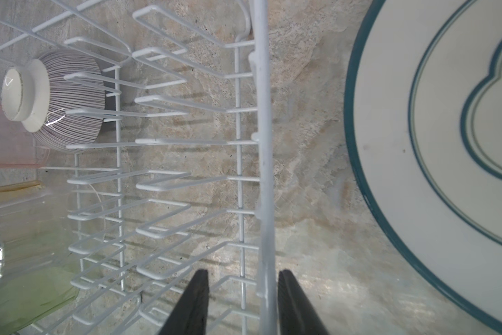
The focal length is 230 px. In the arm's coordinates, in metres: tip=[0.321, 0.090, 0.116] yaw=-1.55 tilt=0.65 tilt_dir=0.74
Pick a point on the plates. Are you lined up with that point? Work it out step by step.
Plates: pixel (467, 123)
Spot straight below the gripper: (298, 217)
Gap right in the image: about 0.094 m
Gap up in the image: about 0.063 m
Image right, in the arm's axes = (cos(yaw), sin(yaw)) = (cos(-1.55), sin(-1.55)) = (0.021, -1.000)
Image up, in the arm's axes = (-sin(yaw), cos(yaw)) = (1.000, 0.021)
Move = gap right * image right + gap up * image up = 0.094 * (0.021, -1.000) + 0.063 * (1.000, 0.021) = (0.065, -0.093) m
New position = tip + move = (0.321, 0.090) + (0.065, -0.093) = (0.386, -0.003) m
Length of the move = sqrt(0.065^2 + (-0.093)^2) = 0.113 m
Lined up (within 0.02 m)? 0.113 >= 0.02, so no
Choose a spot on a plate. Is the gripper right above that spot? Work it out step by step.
Plate: pixel (395, 123)
Spot straight below the gripper: (298, 217)
Gap right in the image: about 0.062 m
Gap up in the image: about 0.065 m
Image right, in the arm's axes = (cos(yaw), sin(yaw)) = (cos(-1.55), sin(-1.55)) = (0.021, -1.000)
Image up, in the arm's axes = (-sin(yaw), cos(yaw)) = (1.000, 0.021)
Move = gap right * image right + gap up * image up = 0.062 * (0.021, -1.000) + 0.065 * (1.000, 0.021) = (0.066, -0.061) m
New position = tip + move = (0.321, 0.090) + (0.066, -0.061) = (0.387, 0.029) m
Length of the move = sqrt(0.066^2 + (-0.061)^2) = 0.090 m
Lined up (within 0.02 m)? 0.090 >= 0.02, so no
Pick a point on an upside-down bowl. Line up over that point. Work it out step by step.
Upside-down bowl: pixel (73, 104)
Spot straight below the gripper: (298, 217)
Gap right in the image: about -0.212 m
Gap up in the image: about 0.094 m
Image right, in the arm's axes = (cos(yaw), sin(yaw)) = (cos(-1.55), sin(-1.55)) = (0.021, -1.000)
Image up, in the arm's axes = (-sin(yaw), cos(yaw)) = (1.000, 0.021)
Move = gap right * image right + gap up * image up = -0.212 * (0.021, -1.000) + 0.094 * (1.000, 0.021) = (0.090, 0.214) m
New position = tip + move = (0.321, 0.090) + (0.090, 0.214) = (0.411, 0.304) m
Length of the move = sqrt(0.090^2 + 0.214^2) = 0.232 m
Lined up already (within 0.02 m)? 0.232 >= 0.02, so no
